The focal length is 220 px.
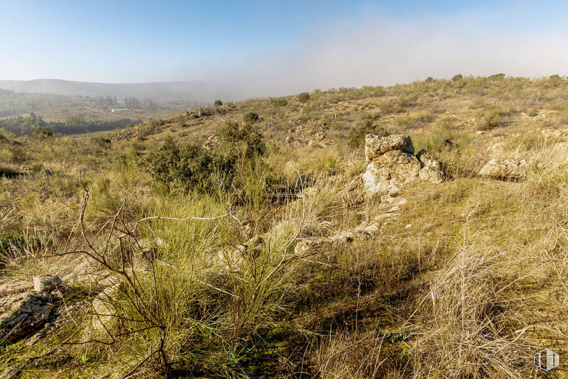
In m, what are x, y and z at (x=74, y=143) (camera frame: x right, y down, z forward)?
(-17.09, -3.73, 18.30)

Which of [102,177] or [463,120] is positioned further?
[463,120]

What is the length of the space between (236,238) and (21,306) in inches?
59.8

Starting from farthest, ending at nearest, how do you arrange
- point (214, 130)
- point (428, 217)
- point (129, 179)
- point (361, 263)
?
point (214, 130) > point (129, 179) > point (428, 217) > point (361, 263)

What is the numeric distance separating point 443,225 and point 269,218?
2.34m

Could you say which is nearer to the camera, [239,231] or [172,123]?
[239,231]

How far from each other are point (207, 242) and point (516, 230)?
10.3 feet

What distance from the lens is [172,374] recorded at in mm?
1229

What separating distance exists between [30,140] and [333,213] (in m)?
27.6

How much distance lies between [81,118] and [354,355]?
85417mm

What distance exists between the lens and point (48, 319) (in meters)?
1.48

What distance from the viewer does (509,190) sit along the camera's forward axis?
10.7 ft

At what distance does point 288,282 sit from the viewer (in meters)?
1.88

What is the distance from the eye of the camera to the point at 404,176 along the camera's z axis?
4355 millimetres

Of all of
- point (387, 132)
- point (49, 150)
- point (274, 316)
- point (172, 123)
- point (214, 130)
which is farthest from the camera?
point (172, 123)

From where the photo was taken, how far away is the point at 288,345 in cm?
145

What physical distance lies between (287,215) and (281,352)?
2.07 metres

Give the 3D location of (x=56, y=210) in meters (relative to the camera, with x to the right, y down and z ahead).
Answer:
(-4.20, 0.39, 4.14)

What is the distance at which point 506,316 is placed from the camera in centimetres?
148

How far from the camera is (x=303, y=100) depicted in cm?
2708

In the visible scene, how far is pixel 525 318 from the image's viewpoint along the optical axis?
1.48 metres

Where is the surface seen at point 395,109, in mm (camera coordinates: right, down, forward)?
(9094, -6477, 18281)

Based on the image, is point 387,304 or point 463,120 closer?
point 387,304
